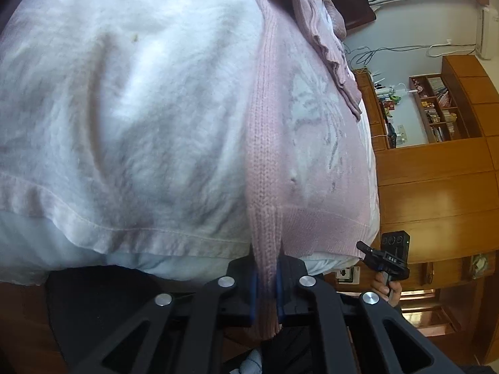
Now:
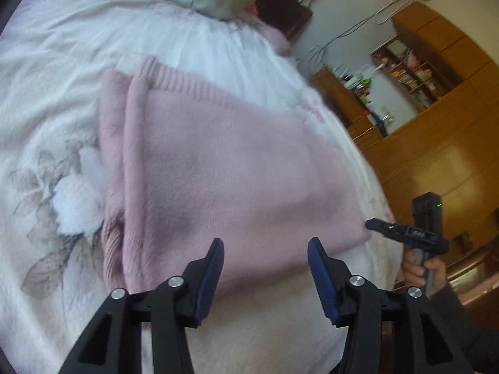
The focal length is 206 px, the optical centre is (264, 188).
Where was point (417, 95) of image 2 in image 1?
[435, 130]
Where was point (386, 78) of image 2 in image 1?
[414, 103]
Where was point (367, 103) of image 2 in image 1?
[389, 116]
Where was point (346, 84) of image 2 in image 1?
[376, 91]
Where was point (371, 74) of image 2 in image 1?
[403, 94]
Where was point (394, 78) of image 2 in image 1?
[421, 106]
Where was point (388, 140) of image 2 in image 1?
[393, 152]
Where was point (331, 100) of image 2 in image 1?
hidden
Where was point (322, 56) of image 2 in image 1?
[367, 57]
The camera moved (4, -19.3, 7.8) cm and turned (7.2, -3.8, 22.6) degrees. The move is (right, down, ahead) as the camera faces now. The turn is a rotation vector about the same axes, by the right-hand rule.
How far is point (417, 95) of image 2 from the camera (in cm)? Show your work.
Same point in image 1: (435, 130)
Lens distortion: too large to triangulate
Depth by eye ~ 175.3 cm
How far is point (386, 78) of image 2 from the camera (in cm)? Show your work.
Same point in image 1: (414, 103)
Lens distortion: too large to triangulate
Depth by eye ~ 217.4 cm
